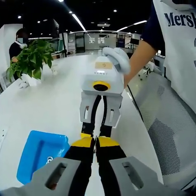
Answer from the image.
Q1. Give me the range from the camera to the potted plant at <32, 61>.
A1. The distance from the camera to the potted plant at <32, 61> is 35.0 cm.

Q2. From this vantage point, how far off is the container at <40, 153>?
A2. The depth of the container at <40, 153> is 17.3 cm.

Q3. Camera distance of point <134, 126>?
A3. Point <134, 126> lies at roughly 26.8 cm from the camera.

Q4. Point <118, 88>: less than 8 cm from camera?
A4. no

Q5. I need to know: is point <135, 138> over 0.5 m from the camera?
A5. no

